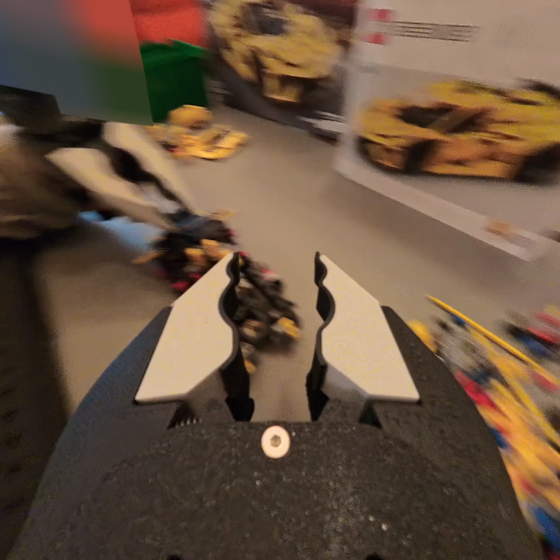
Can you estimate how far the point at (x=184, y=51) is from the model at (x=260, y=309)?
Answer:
741 mm.
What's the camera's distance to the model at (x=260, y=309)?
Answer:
215 mm.
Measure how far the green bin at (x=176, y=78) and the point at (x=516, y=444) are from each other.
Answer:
758 mm.
